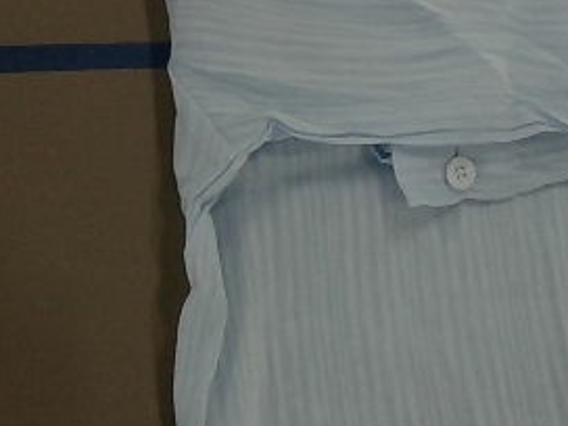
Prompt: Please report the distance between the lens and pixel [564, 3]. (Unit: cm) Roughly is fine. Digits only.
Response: 37

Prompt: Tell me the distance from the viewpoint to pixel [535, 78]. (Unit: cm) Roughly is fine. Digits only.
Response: 36

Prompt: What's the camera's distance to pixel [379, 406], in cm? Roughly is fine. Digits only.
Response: 33

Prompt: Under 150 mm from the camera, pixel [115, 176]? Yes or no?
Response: no

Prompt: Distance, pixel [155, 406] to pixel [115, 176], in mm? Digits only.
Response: 79

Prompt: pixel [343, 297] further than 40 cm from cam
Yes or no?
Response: no

